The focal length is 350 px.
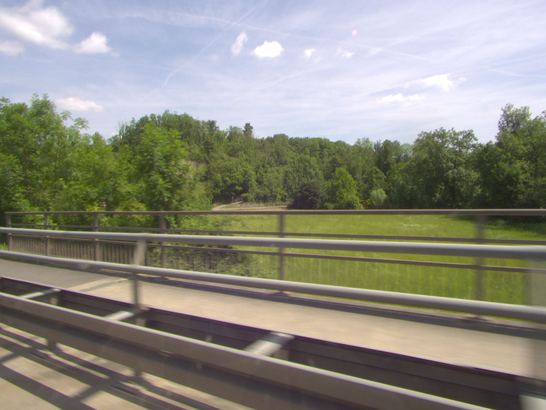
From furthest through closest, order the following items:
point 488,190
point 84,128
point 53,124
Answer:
1. point 488,190
2. point 84,128
3. point 53,124

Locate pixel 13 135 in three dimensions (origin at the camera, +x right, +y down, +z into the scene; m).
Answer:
(-9.90, -2.54, 13.17)

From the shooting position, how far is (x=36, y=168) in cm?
1696

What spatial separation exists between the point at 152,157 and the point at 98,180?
3.08 meters

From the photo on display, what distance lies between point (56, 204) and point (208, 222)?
21.7 ft

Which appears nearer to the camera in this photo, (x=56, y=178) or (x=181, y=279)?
(x=181, y=279)

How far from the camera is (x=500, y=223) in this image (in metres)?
64.2

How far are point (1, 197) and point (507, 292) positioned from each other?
26.8 metres

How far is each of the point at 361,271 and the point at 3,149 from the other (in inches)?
828

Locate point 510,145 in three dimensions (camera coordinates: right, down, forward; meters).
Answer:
(44.29, -10.61, 67.78)

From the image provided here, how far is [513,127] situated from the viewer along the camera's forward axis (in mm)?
75609

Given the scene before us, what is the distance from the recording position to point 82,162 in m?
14.7

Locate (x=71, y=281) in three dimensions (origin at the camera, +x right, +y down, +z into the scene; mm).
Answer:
(-3753, 1364, 6389)

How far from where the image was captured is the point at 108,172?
13.2 metres

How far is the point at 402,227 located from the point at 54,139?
50.5 meters

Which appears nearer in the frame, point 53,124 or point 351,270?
point 53,124

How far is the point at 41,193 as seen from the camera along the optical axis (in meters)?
13.2

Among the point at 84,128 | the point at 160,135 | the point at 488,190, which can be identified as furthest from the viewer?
the point at 488,190

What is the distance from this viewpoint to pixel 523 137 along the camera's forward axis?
2702 inches

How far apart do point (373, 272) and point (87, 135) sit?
63.0 ft

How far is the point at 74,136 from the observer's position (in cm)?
1414

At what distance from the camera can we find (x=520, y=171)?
60.3 meters

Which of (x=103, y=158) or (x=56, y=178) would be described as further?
(x=56, y=178)
